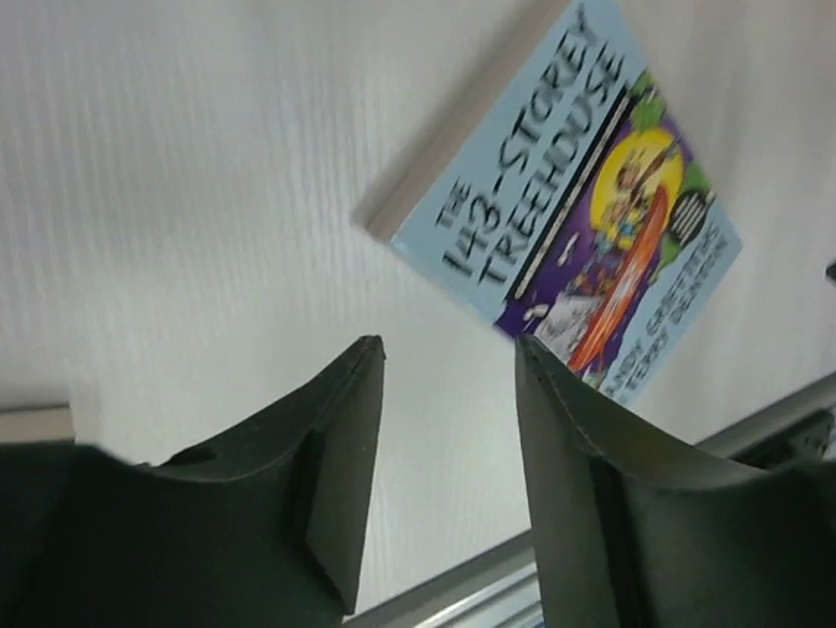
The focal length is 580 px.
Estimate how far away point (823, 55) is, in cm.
34.8
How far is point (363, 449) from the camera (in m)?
0.115
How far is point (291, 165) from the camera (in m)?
0.199
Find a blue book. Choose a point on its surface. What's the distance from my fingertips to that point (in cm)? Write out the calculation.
Where the fingertips would meet: at (446, 350), depth ≈ 14.9 cm
Blue book: at (571, 220), depth ≈ 25.5 cm
Forward = object depth - fingertip depth = 25.5 - 14.9 = 10.6 cm
Right of the fingertips ≈ 5.6 cm
Down from the fingertips ≈ -4.4 cm
Straight-line distance = √(forward² + right² + down²) = √(10.6² + 5.6² + (-4.4)²) = 12.8 cm
